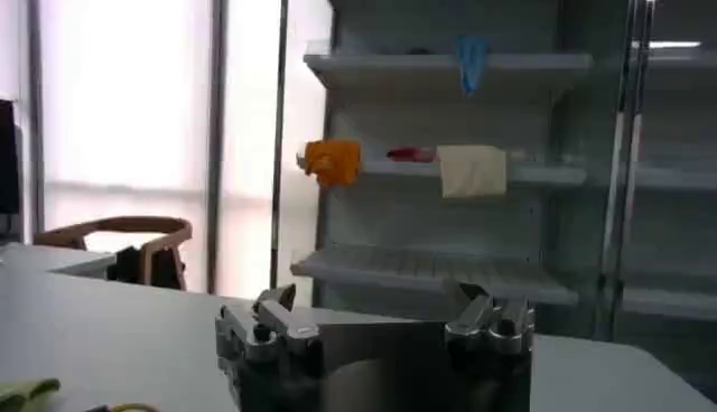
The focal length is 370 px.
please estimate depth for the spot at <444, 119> 1505 mm
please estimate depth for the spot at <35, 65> 2146 mm
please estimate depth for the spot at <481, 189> 1117 mm
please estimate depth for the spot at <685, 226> 1292 mm
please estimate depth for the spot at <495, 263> 1386 mm
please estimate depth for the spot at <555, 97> 1379 mm
